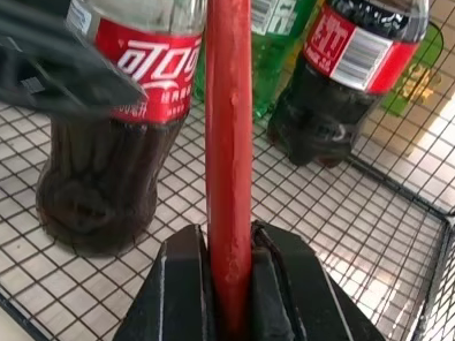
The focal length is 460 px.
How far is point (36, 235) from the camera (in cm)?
21.0
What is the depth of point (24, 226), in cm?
21.3
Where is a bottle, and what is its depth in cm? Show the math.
Pixel: (369, 29)
Endpoints: (320, 11), (409, 61)
Apparent size = sqrt((409 - 320)**2 + (61 - 11)**2) = 102 px
True size ~ 6.0 cm
Distance = focal length * true size / apparent size = 460 * 6.0 / 102 = 27.1 cm
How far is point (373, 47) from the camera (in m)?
0.26
